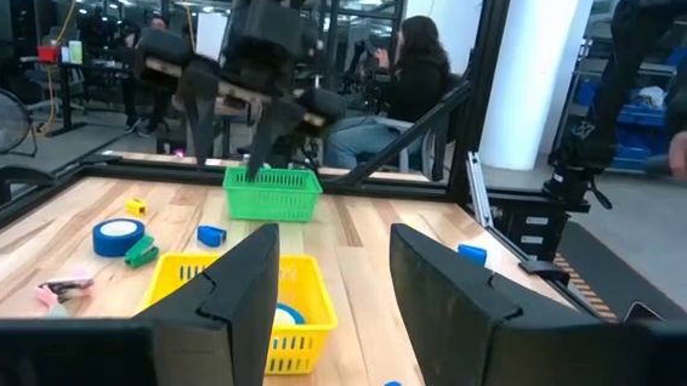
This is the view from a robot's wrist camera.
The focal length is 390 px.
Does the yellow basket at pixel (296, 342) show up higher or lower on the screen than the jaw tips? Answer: Lower.
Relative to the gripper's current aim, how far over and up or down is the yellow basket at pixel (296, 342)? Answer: Left: 1.4 centimeters, down: 17.5 centimeters.
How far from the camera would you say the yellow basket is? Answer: 30.6 centimeters.
